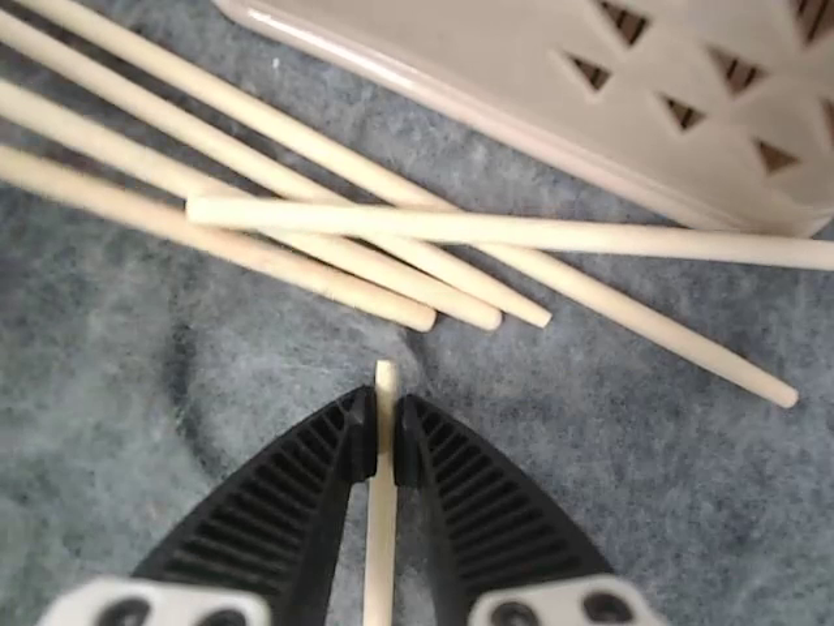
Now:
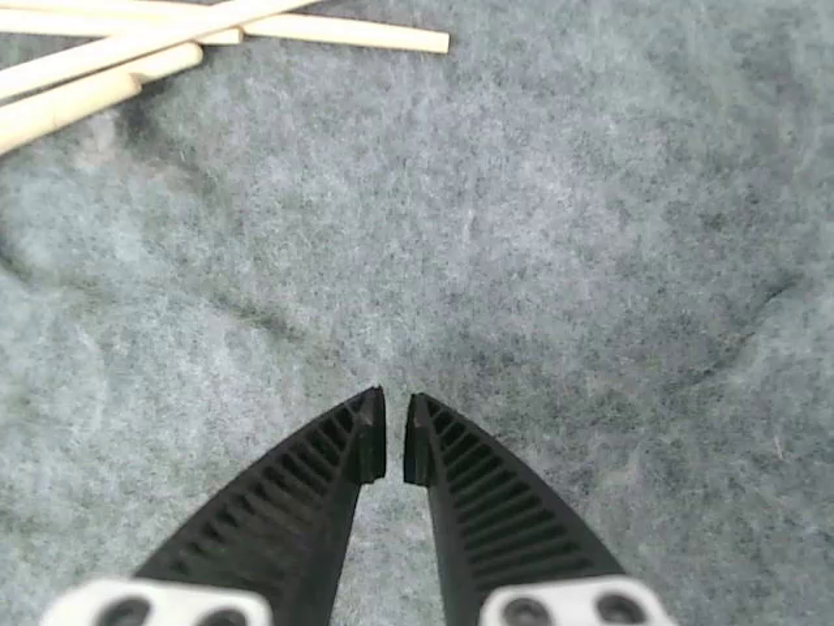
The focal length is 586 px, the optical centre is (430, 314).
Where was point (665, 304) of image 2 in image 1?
out of view
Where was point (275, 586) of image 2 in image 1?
on the gripper
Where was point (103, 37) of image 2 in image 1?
[389, 202]
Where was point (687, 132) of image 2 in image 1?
out of view
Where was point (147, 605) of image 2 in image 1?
on the gripper
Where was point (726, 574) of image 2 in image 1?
out of view
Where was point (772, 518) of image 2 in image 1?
out of view
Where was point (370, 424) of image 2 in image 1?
on the gripper
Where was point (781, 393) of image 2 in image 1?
out of view
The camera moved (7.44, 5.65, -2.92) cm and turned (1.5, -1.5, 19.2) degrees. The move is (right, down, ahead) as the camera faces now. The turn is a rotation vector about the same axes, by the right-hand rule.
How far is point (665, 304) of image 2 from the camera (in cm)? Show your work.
In image 1: out of view, so can't triangulate
Depth ≈ 14.8 cm
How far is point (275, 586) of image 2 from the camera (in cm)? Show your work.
In image 1: it moves with the camera, so can't triangulate
Depth ≈ 7.8 cm
